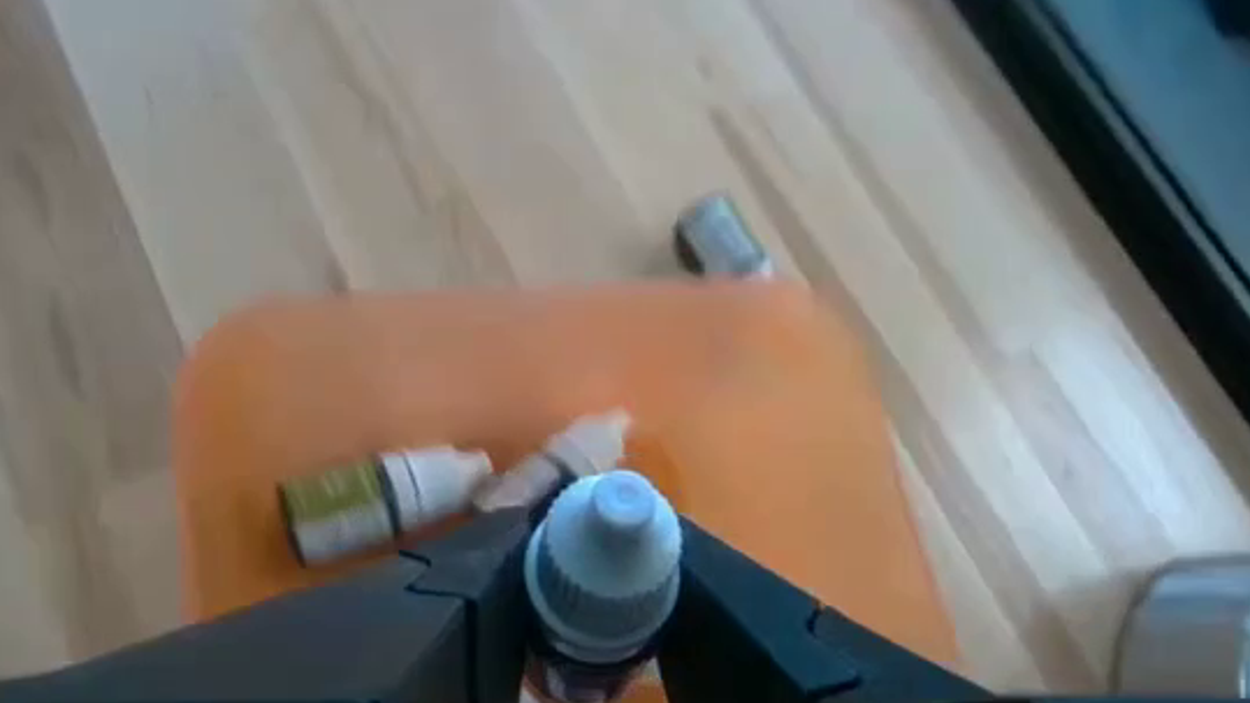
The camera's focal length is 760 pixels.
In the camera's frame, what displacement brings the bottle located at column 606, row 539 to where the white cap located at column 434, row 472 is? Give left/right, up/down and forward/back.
Left by 27 millimeters, up by 1 millimeter and forward by 78 millimeters.
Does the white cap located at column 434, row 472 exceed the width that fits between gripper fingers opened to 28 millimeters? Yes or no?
No.
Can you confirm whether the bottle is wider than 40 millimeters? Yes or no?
No.
